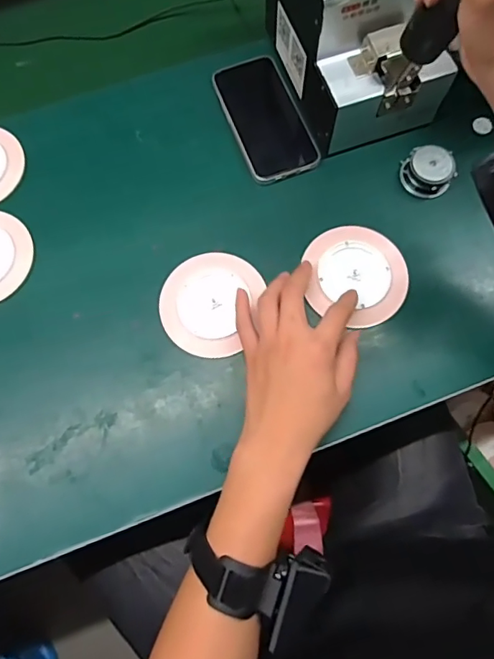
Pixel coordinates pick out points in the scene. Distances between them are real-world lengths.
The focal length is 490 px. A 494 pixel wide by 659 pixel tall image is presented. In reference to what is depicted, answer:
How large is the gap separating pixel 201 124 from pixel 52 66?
0.640ft

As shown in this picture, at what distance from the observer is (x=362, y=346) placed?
0.456 m

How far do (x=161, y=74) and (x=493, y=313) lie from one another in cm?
44.0

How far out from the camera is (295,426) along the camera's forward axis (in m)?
0.385

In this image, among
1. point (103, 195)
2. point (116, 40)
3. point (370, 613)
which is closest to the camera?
point (370, 613)

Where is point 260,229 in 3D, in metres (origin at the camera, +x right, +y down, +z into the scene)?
(0.015, -0.109, 0.531)

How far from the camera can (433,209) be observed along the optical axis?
488 mm

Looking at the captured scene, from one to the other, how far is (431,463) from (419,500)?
0.144 feet

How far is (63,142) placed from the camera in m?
0.514

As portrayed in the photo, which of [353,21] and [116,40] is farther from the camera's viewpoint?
[116,40]

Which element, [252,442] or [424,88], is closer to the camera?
[252,442]

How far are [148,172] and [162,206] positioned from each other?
40mm

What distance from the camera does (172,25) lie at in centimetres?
57.8

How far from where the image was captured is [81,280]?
19.02 inches

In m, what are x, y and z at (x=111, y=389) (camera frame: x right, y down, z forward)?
(-0.124, 0.053, 0.455)

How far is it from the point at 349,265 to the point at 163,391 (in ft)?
0.694

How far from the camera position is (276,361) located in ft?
1.318

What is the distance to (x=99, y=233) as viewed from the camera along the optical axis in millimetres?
497

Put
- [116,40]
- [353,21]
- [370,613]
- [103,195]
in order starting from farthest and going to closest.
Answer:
[116,40] → [103,195] → [353,21] → [370,613]

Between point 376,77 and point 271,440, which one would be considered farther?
point 376,77

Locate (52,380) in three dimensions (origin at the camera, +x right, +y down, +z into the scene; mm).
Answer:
(-178, 46, 456)

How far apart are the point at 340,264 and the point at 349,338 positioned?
0.082m

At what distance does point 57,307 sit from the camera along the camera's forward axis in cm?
47.3
